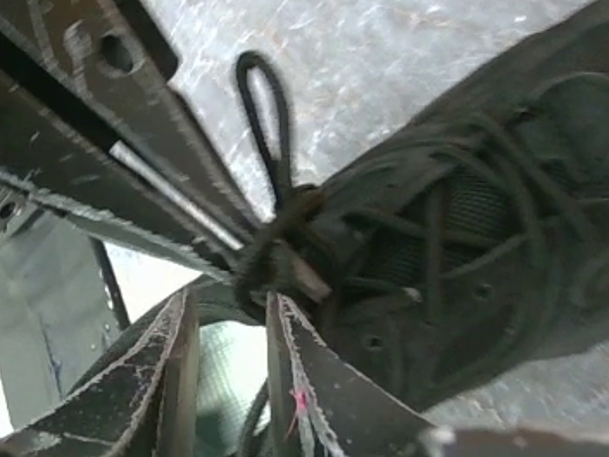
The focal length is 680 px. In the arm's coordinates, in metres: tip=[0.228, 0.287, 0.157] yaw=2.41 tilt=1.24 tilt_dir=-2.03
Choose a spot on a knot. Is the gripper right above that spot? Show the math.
Knot: at (278, 254)
Going straight down, the gripper lands at: (468, 353)
Gap right in the image ≈ 0.002 m
Gap up in the image ≈ 0.016 m
Image right, in the arm's axes = (cos(yaw), sin(yaw)) = (cos(2.41), sin(2.41)) = (-0.744, 0.668)
Image up, in the arm's axes = (-sin(yaw), cos(yaw)) = (-0.668, -0.744)
Move = gap right · image right + gap up · image up = 0.002 · (-0.744, 0.668) + 0.016 · (-0.668, -0.744) = (-0.012, -0.011) m
Goal = tip + move = (0.228, 0.287) + (-0.012, -0.011) = (0.216, 0.276) m
Length of the move = √((-0.012)² + (-0.011)²) = 0.016 m
Lined up (within 0.02 m)? 0.016 < 0.02, so yes
